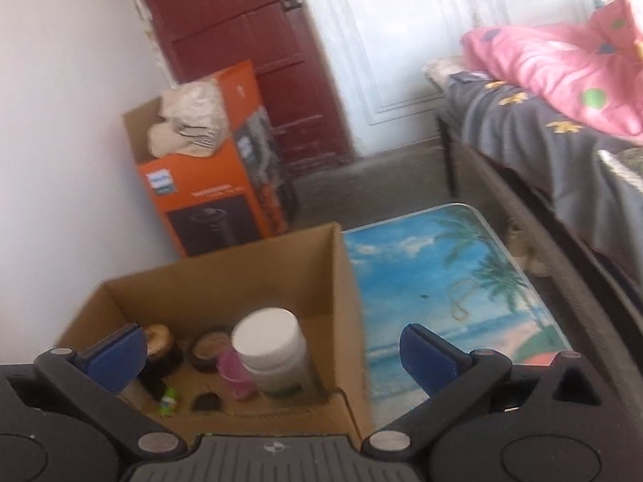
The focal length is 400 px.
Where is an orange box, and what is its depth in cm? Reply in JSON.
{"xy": [229, 198], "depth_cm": 140.8}
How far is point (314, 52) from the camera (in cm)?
182.1
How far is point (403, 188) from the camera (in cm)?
163.8
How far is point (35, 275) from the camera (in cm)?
97.3
